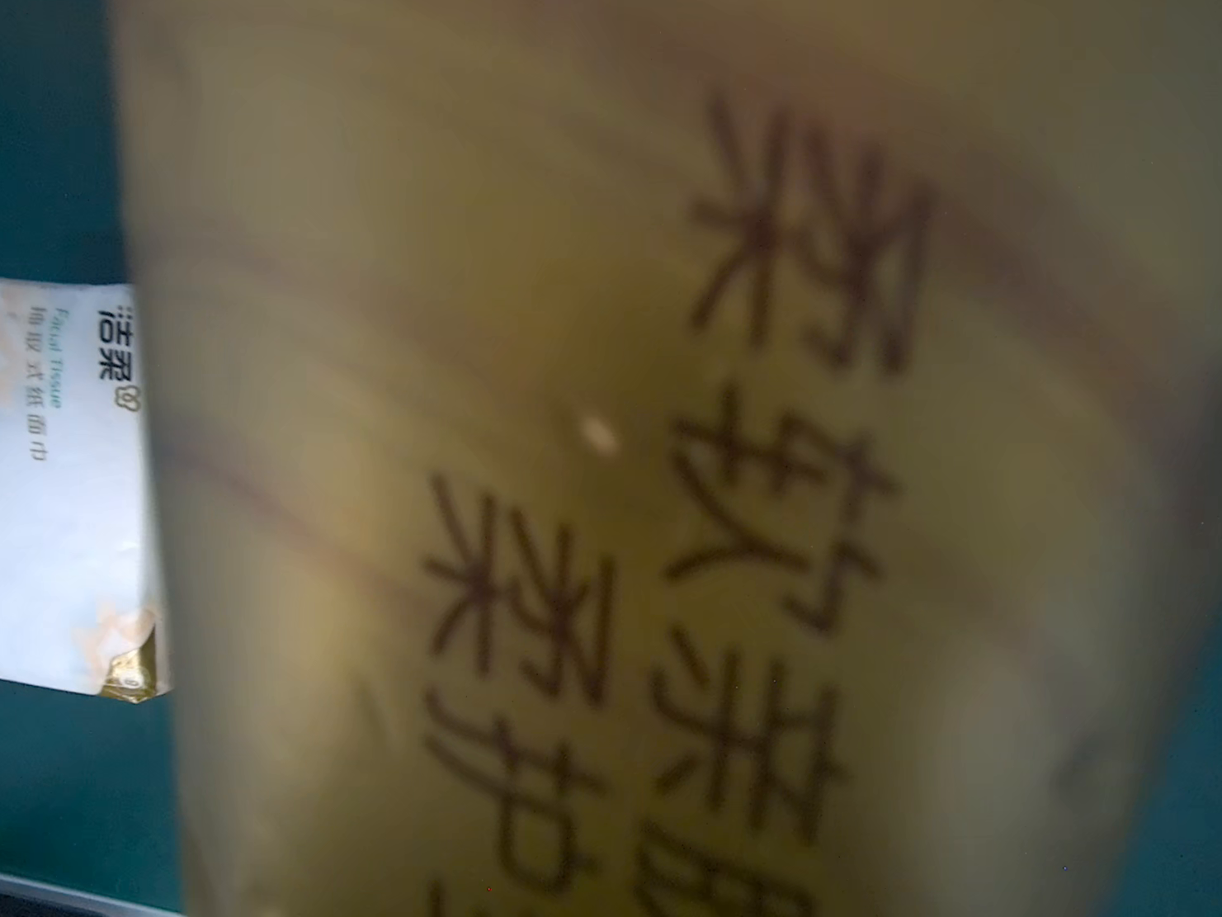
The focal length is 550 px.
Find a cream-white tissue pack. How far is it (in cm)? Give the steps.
Pixel: (45, 590)
Endpoints: (28, 282), (52, 687)
Apparent size = √((52 - 28)² + (687 - 282)²) = 406 px
Actual size ≈ 13.2 cm
Depth = focal length × actual size / apparent size = 550 × 13.2 / 406 = 17.9 cm
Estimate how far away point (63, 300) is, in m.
0.181
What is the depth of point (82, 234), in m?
0.232
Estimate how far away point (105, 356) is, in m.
0.181
